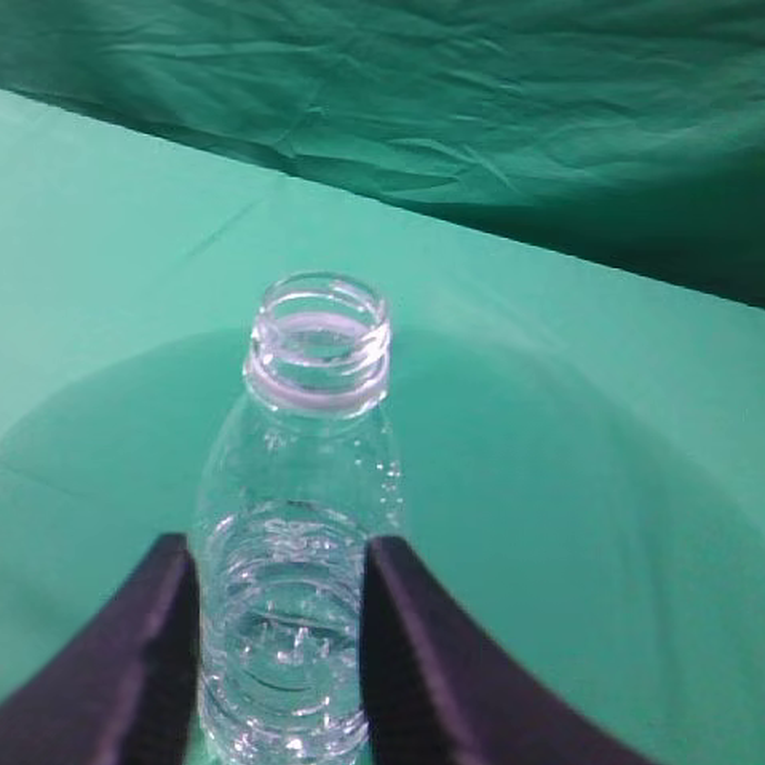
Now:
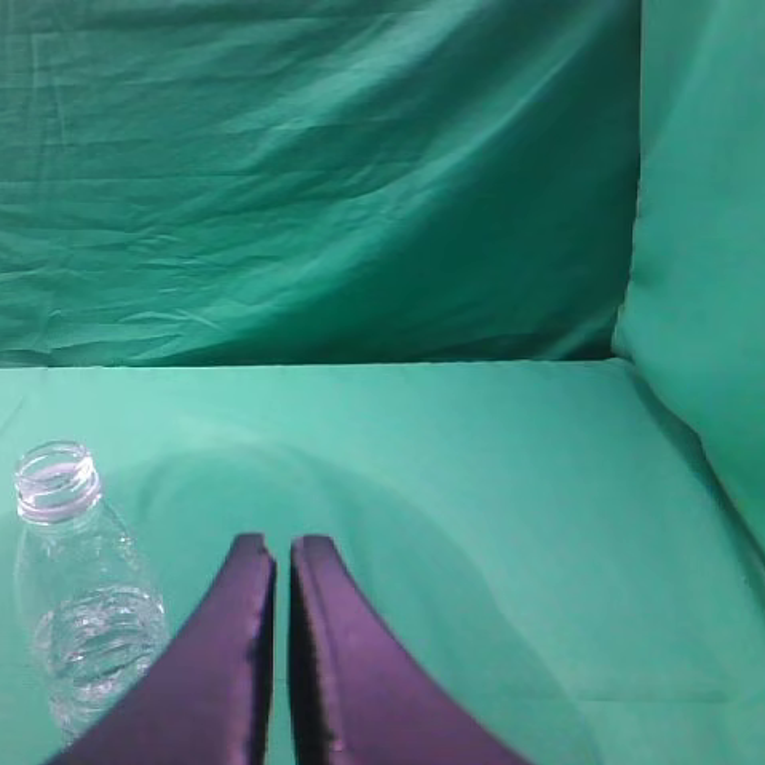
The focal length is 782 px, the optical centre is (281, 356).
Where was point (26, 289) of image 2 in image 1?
[290, 71]
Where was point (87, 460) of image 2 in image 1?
[383, 331]
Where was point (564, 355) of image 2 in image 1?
out of view
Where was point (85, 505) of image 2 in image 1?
[353, 403]
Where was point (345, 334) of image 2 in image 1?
[681, 243]
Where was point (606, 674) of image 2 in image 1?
out of view
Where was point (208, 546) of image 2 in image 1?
[437, 468]
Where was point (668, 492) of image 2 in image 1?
out of view
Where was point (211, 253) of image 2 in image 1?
[541, 81]
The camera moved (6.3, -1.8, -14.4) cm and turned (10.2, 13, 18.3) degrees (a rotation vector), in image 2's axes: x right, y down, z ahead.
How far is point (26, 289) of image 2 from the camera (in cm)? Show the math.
In image 1: (290, 71)
Lens distortion: small
Without the rotation = (290, 71) rotated by (-10.2, -13, -18.3) degrees = (48, 251)
Parallax in y = 251 - 289 = -38 px
Pixels from centre = 251 - 356 = -105 px
Depth = (focal length · move down - pixels from centre · move ahead) / parallax = (782 · (-1.8) - (-105) · (-14.4)) / (-38) = (-1407.6 - 1512) / (-38) = -2919.6 / (-38) = 76.8 cm
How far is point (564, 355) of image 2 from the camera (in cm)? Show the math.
In image 1: out of view, so can't triangulate
Estimated depth ≈ 72.9 cm
